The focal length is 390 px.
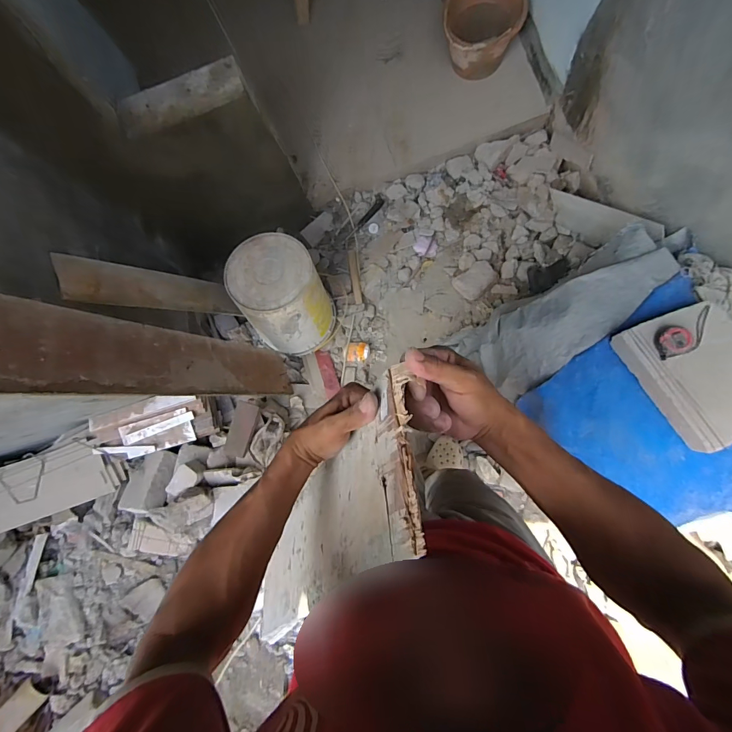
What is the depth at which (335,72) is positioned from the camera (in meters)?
1.72

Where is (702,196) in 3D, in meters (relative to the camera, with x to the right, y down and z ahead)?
(0.853, -0.428, 0.987)

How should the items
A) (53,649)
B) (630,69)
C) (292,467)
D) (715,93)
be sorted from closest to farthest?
(292,467)
(715,93)
(630,69)
(53,649)

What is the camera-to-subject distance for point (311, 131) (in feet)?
5.30

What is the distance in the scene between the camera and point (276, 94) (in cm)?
163.4

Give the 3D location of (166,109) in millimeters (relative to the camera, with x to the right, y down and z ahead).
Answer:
(-542, -698, 1060)

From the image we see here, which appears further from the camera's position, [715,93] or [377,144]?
[377,144]

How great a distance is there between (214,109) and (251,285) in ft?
1.57

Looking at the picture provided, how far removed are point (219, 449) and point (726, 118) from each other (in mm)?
1639

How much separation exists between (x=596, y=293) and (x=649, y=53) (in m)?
0.64

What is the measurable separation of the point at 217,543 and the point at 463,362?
303mm

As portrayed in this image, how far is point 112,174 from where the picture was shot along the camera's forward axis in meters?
1.14

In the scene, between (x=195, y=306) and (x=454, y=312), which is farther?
(x=454, y=312)

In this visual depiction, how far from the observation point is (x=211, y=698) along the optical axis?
294mm

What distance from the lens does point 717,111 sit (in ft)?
2.88

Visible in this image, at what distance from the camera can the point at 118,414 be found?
1.40 metres

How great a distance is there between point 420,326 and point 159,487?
1.10 m

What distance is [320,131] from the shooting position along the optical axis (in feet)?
5.33

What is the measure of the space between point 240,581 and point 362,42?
2216mm

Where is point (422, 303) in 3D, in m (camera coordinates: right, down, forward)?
(0.221, -0.243, 1.524)

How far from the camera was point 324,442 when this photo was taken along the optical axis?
40.5 cm

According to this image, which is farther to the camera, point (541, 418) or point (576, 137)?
point (576, 137)

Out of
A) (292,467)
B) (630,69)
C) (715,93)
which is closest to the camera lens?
(292,467)
